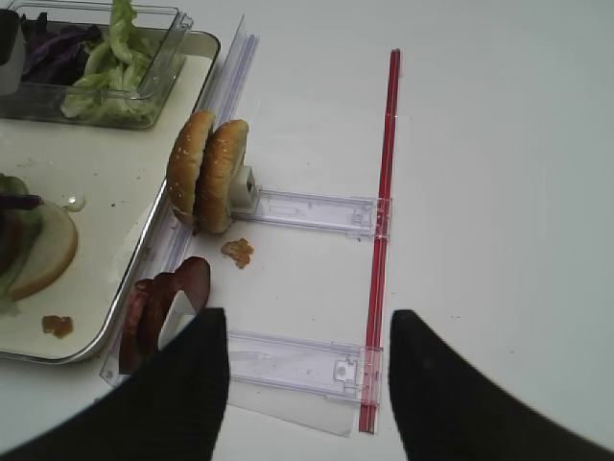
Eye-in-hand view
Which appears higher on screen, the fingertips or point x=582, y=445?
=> the fingertips
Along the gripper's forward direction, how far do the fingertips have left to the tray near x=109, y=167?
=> 30.8cm
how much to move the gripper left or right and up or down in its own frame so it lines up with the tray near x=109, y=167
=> left 17.6cm; down 4.0cm
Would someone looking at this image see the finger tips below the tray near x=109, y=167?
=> yes
